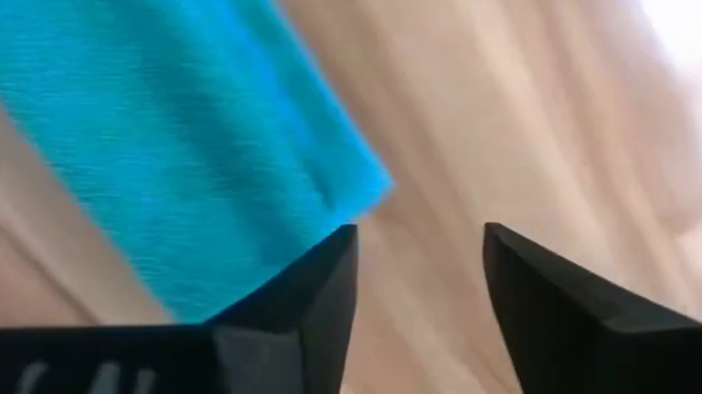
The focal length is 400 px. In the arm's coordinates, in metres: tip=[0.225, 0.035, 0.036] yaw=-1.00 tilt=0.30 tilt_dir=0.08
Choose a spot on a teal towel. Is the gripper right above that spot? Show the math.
Teal towel: at (151, 77)
Where the gripper would land: (396, 207)
Gap right in the image ≈ -0.086 m
Gap up in the image ≈ 0.048 m
Image right, in the arm's axes = (cos(yaw), sin(yaw)) = (cos(-1.00), sin(-1.00)) = (0.540, -0.841)
Image up, in the arm's axes = (-sin(yaw), cos(yaw)) = (0.841, 0.540)
Move = gap right × image right + gap up × image up = -0.086 × (0.540, -0.841) + 0.048 × (0.841, 0.540) = (-0.006, 0.098) m
Target = tip + move = (0.225, 0.035) + (-0.006, 0.098) = (0.219, 0.133) m
Length of the move = √((-0.006)² + 0.098²) = 0.098 m
Lined up (within 0.02 m)? 0.098 ≥ 0.02, so no
